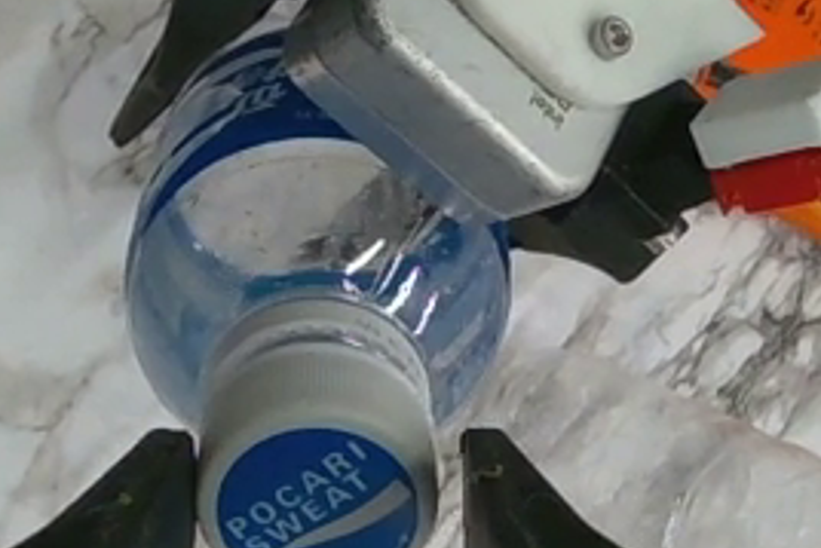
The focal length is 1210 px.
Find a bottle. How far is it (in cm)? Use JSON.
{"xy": [317, 310], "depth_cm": 15.7}
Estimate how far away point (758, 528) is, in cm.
36.5
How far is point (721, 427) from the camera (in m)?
0.403
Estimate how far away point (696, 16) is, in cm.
16.8
